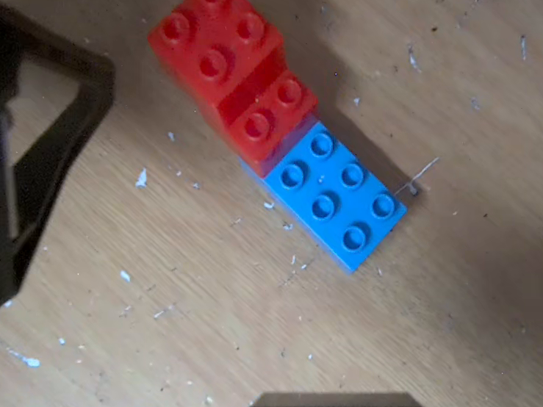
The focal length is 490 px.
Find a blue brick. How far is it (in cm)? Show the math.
Location: (319, 181)
Opposite edges: (289, 152), (379, 242)
Size in pixels = √((379 - 289)² + (242 - 152)²) = 127 px
True size ≈ 4.7 cm
Depth = focal length · true size / size in pixels = 490 · 4.7 / 127 = 18.1 cm
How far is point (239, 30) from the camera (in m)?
0.163
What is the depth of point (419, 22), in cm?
22.3
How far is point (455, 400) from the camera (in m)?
0.200
